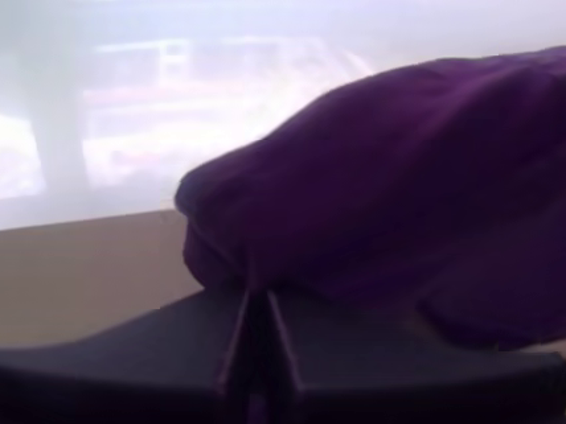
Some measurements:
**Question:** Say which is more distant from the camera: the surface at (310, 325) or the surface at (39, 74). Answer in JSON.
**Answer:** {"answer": "surface at (39, 74)"}

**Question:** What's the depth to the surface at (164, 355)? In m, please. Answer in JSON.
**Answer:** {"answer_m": 0.054}

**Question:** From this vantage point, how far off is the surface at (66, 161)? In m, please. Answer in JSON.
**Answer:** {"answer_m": 0.763}

